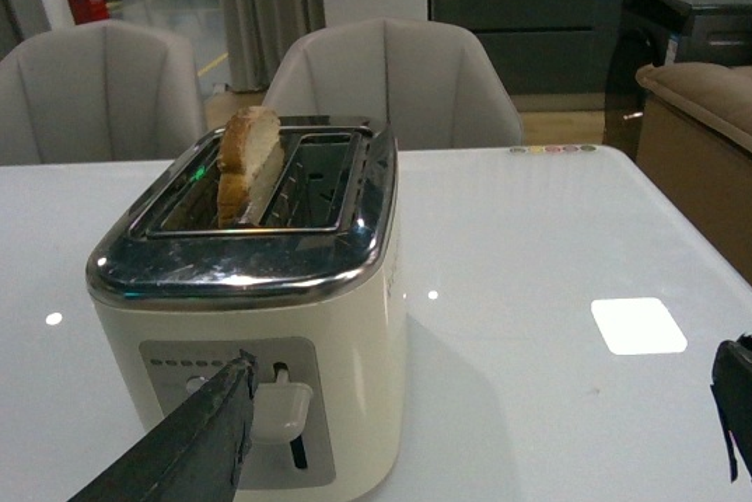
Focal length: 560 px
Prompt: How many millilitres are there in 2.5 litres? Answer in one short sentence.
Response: There are 2500 millilitres in 2.5 litres.

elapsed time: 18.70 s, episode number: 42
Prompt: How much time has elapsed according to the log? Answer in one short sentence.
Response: The elapsed time is 18.70 s.

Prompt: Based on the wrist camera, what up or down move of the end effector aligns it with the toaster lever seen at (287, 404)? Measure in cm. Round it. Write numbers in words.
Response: Down twelve centimetres

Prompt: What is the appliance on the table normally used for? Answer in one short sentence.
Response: It is normally used for toasting slices of bread.

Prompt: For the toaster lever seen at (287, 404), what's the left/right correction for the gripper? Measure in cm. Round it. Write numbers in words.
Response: Left seven centimetres

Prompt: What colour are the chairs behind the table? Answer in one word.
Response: Grey

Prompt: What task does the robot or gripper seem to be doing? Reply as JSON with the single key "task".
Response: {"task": "making toast by operating the toaster lever"}

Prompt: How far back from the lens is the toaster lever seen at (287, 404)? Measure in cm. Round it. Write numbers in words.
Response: Twenty-five centimetres

